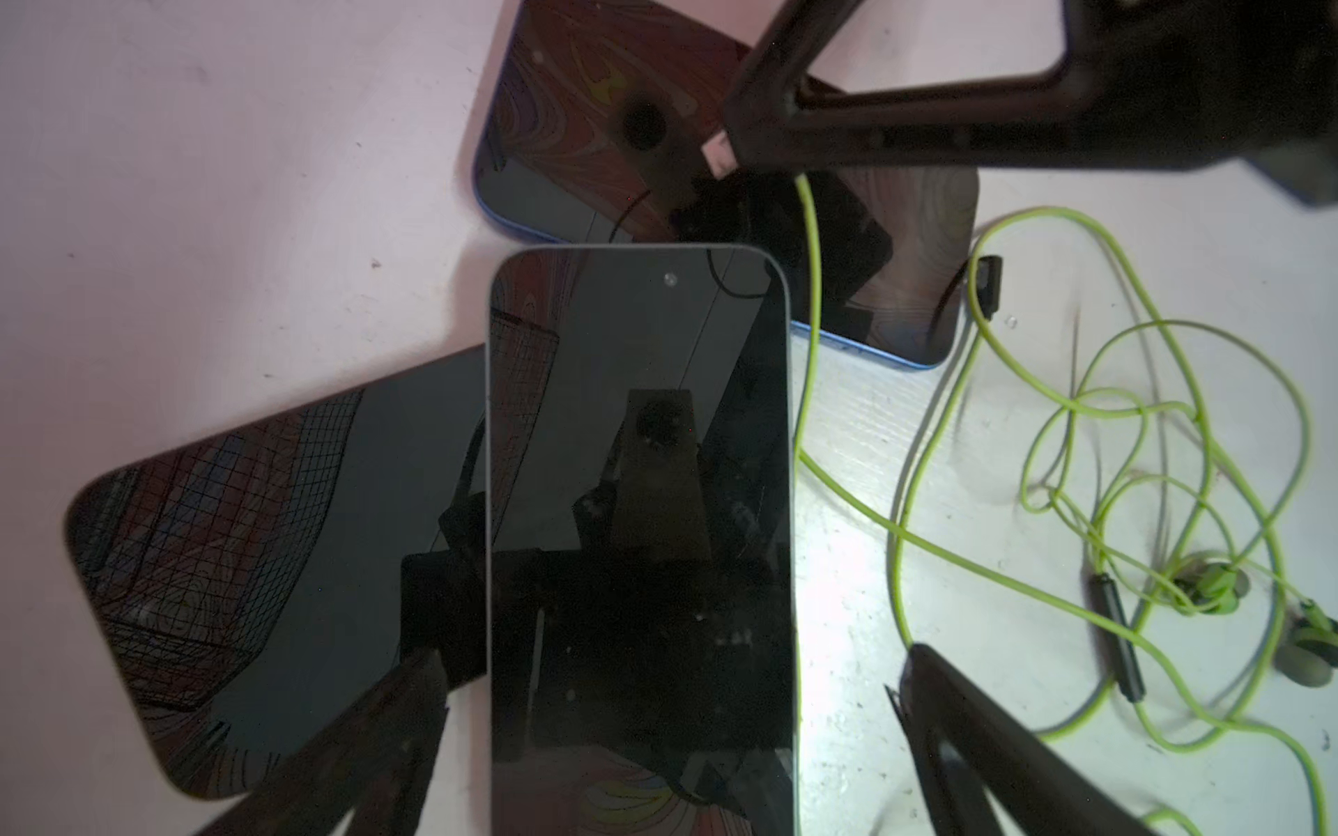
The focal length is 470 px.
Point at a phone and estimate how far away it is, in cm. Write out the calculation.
Pixel: (638, 364)
Edges: (489, 542), (791, 539)
Apparent size = √((791 - 489)² + (542 - 539)²) = 302 px
Real size ≈ 7.7 cm
Distance = focal length · real size / apparent size = 470 · 7.7 / 302 = 12.0 cm
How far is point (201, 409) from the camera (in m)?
0.111
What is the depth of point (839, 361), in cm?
14.6
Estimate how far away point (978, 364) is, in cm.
15.6
